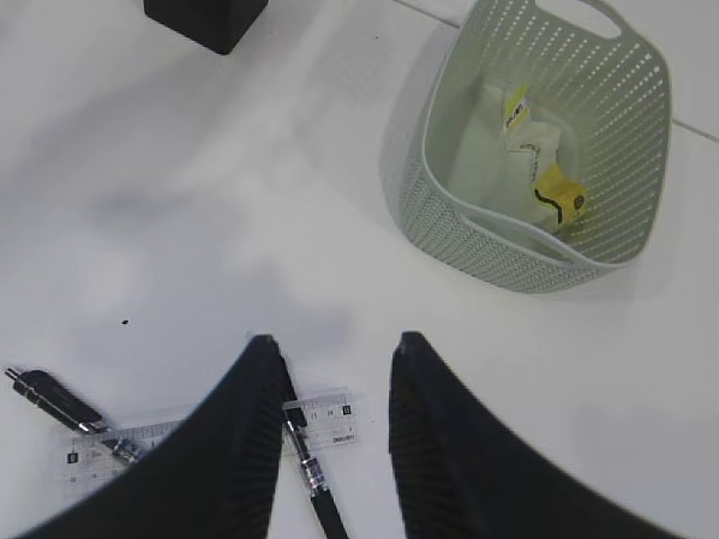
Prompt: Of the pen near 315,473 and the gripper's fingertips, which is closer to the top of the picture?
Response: the gripper's fingertips

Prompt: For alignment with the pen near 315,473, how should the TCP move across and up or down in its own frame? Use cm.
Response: left: 0.8 centimeters, down: 18.9 centimeters

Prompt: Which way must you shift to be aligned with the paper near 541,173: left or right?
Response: right

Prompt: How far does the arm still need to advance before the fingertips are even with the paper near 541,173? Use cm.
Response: 33.0 centimeters

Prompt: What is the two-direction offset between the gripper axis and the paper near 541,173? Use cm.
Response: right: 16.7 centimeters, down: 7.8 centimeters

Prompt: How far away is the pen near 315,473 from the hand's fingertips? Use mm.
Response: 239 millimeters

